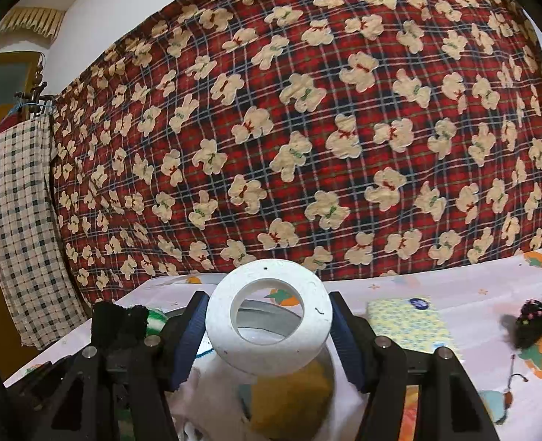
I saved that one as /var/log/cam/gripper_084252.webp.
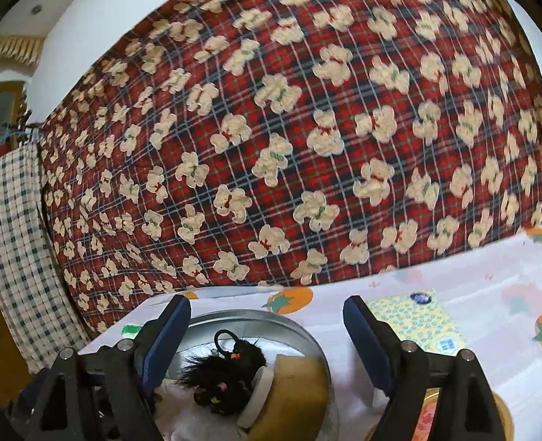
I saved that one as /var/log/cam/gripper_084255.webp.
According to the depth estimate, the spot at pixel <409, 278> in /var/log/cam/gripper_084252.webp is 14.8 inches from the camera.
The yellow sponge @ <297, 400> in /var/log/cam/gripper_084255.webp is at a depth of 4.7 inches.
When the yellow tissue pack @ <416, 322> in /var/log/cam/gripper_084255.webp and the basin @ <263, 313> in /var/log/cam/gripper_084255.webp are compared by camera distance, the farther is the basin.
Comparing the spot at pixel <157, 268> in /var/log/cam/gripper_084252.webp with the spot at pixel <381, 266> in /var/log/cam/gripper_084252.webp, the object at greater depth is the spot at pixel <157, 268> in /var/log/cam/gripper_084252.webp.
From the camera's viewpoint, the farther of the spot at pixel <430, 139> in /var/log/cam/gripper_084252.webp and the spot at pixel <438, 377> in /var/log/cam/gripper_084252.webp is the spot at pixel <430, 139> in /var/log/cam/gripper_084252.webp.
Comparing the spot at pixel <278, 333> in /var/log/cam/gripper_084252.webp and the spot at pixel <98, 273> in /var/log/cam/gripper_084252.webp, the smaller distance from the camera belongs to the spot at pixel <278, 333> in /var/log/cam/gripper_084252.webp.
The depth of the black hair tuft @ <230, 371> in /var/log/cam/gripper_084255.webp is 6.5 inches.
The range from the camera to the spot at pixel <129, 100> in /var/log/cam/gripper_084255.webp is 17.0 inches.
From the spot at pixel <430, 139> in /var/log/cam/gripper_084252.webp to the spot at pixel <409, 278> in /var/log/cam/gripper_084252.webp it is 10.2 inches.
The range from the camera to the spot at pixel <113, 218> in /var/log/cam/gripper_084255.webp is 19.6 inches.
